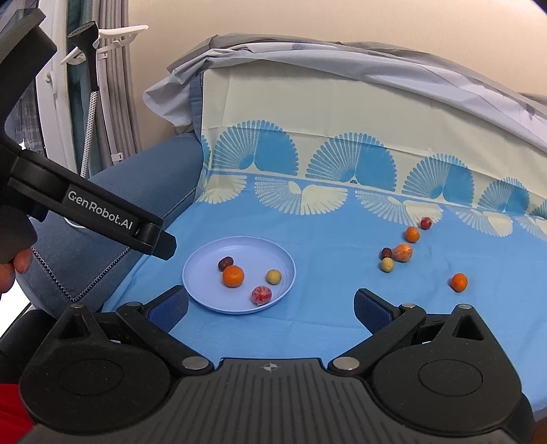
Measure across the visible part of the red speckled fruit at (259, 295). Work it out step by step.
Actual size: about 3.2 cm
Edges: (251, 299), (271, 291)
Size in the image = sqrt((271 - 251)^2 + (299 - 291)^2) = 22 px
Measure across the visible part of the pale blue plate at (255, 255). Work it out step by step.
Actual size: about 19.7 cm
Edges: (182, 275), (295, 275)
Size in the image = 295 - 182 = 113 px
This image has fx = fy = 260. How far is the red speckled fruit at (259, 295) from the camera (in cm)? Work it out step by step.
Depth = focal length * actual size / size in the image = 260 * 3.2 / 22 = 37.8 cm
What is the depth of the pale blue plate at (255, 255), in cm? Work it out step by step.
Depth = focal length * actual size / size in the image = 260 * 19.7 / 113 = 45.3 cm
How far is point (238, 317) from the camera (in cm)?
37.5
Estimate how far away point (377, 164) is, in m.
0.698
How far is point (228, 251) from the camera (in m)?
0.504
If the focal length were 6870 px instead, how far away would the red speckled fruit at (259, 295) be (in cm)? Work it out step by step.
Depth = focal length * actual size / size in the image = 6870 * 3.2 / 22 = 999.3 cm
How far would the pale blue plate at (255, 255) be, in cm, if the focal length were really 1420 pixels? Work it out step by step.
Depth = focal length * actual size / size in the image = 1420 * 19.7 / 113 = 247.6 cm
